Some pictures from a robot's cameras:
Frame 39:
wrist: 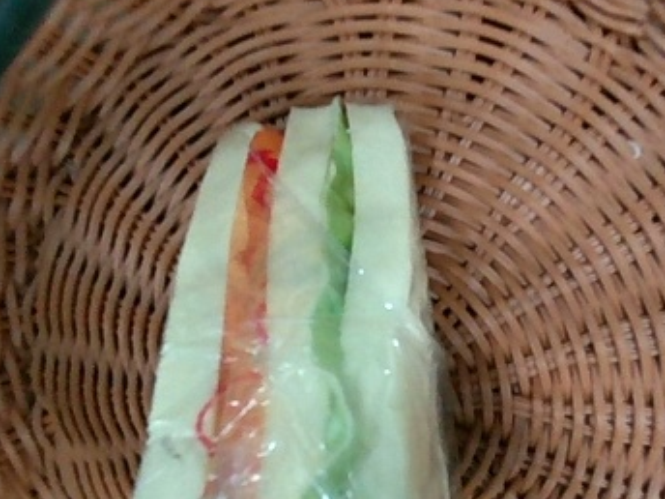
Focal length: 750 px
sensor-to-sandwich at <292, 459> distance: 12.6 centimetres.
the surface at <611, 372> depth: 18.6 centimetres.
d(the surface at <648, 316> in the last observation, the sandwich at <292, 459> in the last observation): 10.3 centimetres.
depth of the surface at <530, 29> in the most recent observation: 18.2 centimetres.
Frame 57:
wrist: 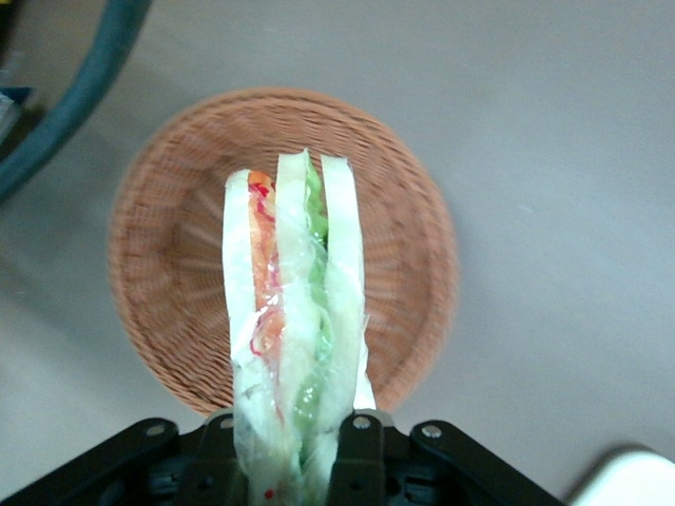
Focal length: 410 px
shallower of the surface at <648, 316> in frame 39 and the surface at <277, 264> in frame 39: The surface at <277, 264> in frame 39.
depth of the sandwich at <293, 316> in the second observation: 12.9 centimetres.
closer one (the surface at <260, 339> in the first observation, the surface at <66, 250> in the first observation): The surface at <260, 339> in the first observation.
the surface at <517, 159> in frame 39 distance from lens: 18.6 centimetres.
